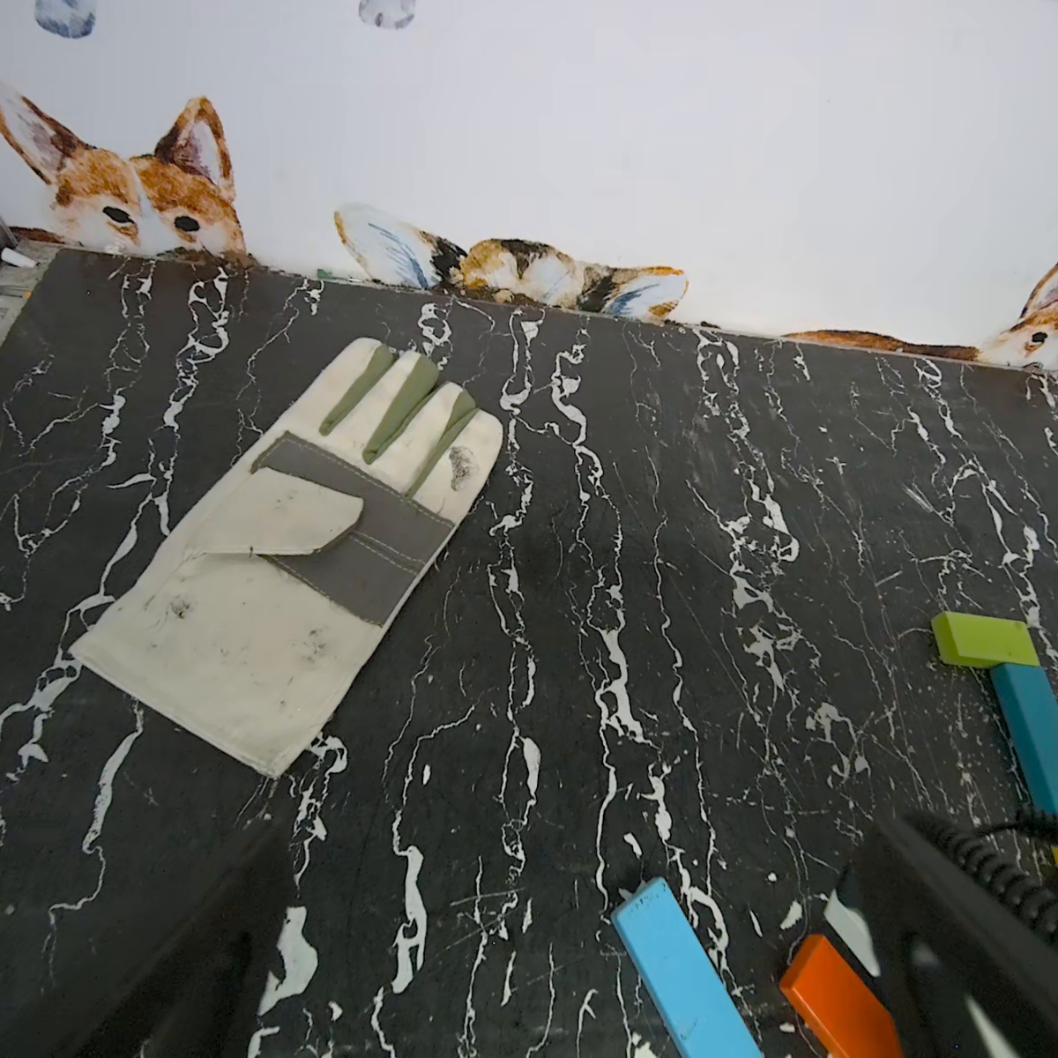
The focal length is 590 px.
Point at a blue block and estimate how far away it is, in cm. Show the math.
Pixel: (696, 1008)
Endpoints: (653, 997), (711, 965)
Span in the image = sqrt((711 - 653)**2 + (997 - 965)**2) = 66 px
Real span ~ 2.9 cm
Depth = focal length * real span / span in the image = 590 * 2.9 / 66 = 25.9 cm
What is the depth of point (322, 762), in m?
0.29
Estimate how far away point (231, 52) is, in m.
0.37
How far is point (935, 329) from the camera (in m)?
0.57
